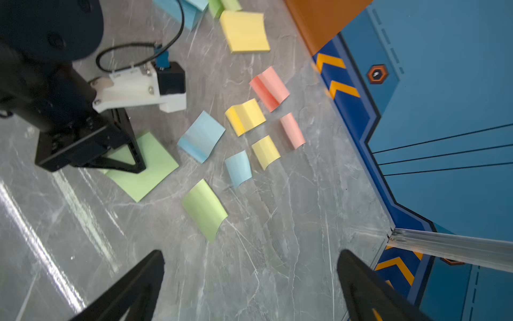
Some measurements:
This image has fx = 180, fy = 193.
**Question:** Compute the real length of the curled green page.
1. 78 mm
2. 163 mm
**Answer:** 1

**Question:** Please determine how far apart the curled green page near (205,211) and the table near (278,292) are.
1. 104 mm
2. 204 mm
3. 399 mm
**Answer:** 2

